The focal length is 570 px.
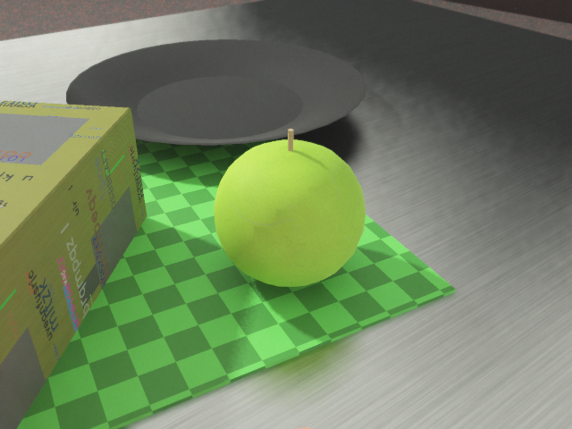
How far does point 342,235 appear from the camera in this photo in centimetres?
25.5

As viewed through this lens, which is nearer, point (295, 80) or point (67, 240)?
point (67, 240)

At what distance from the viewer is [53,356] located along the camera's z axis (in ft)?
0.78

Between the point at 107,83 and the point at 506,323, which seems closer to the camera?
the point at 506,323

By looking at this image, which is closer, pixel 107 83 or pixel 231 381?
pixel 231 381

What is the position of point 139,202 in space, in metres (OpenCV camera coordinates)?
(-0.084, -0.007, 0.326)

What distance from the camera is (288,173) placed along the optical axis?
25.0 centimetres

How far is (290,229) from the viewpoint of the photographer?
245mm

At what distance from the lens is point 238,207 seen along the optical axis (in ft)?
0.83

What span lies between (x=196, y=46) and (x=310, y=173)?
35.8 cm

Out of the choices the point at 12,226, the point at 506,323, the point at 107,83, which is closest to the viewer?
the point at 12,226

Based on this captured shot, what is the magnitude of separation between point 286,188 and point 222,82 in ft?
1.00

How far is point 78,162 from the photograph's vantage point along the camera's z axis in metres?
0.25

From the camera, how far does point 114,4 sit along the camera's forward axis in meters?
3.44

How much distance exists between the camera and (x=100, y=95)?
46.6 centimetres

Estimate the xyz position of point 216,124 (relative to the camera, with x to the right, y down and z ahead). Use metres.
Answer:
(-0.054, -0.071, 0.445)

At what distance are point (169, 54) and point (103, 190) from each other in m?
0.31

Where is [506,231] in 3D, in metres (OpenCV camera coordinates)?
(0.130, 0.010, 0.335)

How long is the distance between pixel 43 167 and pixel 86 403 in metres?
0.10

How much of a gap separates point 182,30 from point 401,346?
0.55m

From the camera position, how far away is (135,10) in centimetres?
332.8

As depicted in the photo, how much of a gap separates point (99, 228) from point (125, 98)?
23.4cm

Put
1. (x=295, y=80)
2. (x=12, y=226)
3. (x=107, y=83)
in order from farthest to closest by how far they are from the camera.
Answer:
(x=295, y=80)
(x=107, y=83)
(x=12, y=226)
